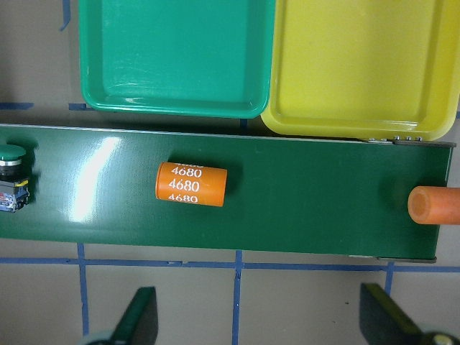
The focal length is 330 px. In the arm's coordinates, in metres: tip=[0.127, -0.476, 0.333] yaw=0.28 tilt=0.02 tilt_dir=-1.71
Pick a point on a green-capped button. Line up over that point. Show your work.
Green-capped button: pixel (10, 152)
Going straight down, the gripper lands at: (243, 190)
Offset right in the image ≈ -0.285 m
Offset up in the image ≈ 0.056 m
Image right, in the arm's axes = (cos(yaw), sin(yaw)) = (cos(0.28), sin(0.28)) = (0.961, 0.276)
Image up, in the arm's axes = (-sin(yaw), cos(yaw)) = (-0.276, 0.961)
Move = offset right × image right + offset up × image up = -0.285 × (0.961, 0.276) + 0.056 × (-0.276, 0.961) = (-0.289, -0.025) m
Target = tip + move = (0.127, -0.476) + (-0.289, -0.025) = (-0.162, -0.501) m
Distance to move = √((-0.289)² + (-0.025)²) = 0.290 m
Lined up already (within 0.02 m)? 0.290 ≥ 0.02, so no
